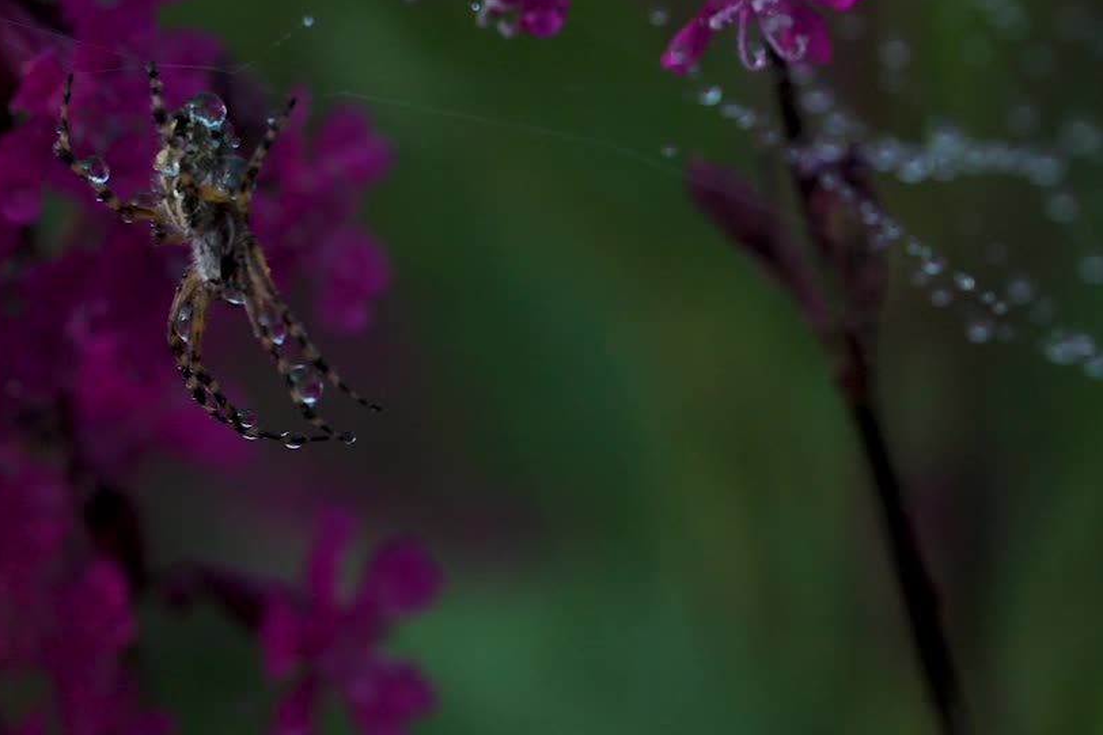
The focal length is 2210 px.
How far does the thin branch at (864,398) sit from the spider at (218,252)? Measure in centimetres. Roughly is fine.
Just about 5 centimetres.

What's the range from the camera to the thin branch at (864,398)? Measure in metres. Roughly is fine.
Looks like 0.18 metres.

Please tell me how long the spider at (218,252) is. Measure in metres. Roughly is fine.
Around 0.03 metres, longest side.

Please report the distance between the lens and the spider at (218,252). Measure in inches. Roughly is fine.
Around 7 inches.

